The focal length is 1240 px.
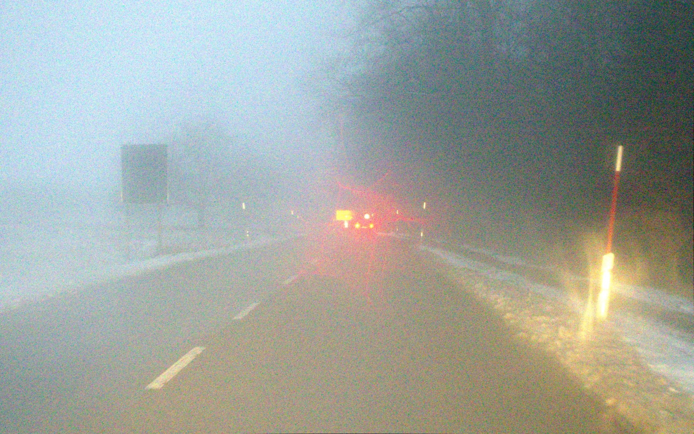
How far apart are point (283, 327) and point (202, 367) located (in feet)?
11.3

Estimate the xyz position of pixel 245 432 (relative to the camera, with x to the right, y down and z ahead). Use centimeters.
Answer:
(-66, 145, 827)

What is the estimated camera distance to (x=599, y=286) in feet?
48.9

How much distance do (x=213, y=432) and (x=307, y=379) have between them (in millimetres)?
2632

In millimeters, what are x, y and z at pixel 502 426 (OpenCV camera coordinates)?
(1113, 1492, 8699)

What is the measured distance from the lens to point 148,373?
1088 cm

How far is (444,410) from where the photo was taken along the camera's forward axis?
30.7 ft

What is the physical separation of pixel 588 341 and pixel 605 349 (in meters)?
0.65

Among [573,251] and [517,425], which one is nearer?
[517,425]

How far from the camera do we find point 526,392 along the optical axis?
10111mm

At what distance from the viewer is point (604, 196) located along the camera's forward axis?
14.9 meters

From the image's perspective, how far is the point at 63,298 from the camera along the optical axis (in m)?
19.8

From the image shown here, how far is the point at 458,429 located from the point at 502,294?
41.0 feet

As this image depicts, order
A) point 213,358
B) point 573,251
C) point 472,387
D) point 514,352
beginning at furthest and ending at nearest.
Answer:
point 573,251
point 514,352
point 213,358
point 472,387

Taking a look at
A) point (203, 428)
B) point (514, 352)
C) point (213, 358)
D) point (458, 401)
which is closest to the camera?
point (203, 428)

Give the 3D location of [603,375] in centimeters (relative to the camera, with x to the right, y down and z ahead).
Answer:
(223, 140, 1068)

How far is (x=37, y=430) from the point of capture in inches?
323

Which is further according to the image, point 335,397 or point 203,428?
point 335,397

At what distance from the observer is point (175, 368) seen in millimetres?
11163

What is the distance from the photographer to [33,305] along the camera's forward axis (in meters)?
18.0

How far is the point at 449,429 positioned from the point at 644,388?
6.66 ft

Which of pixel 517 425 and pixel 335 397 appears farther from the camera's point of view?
pixel 335 397

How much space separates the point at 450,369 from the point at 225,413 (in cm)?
319
